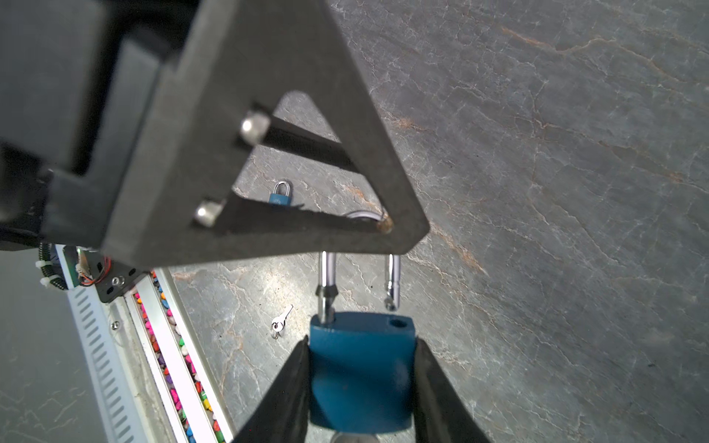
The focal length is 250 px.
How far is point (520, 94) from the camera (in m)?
0.289
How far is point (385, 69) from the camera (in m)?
0.329
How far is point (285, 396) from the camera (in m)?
0.063
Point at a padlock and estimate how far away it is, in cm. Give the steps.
Position in the image: (363, 345)
Edge pixels: (310, 341), (415, 346)
Size in the image = √((415 - 310)² + (346 - 341)²) = 105 px
Real size ≈ 3.5 cm
Distance = focal length · real size / size in the image = 250 · 3.5 / 105 = 8.3 cm
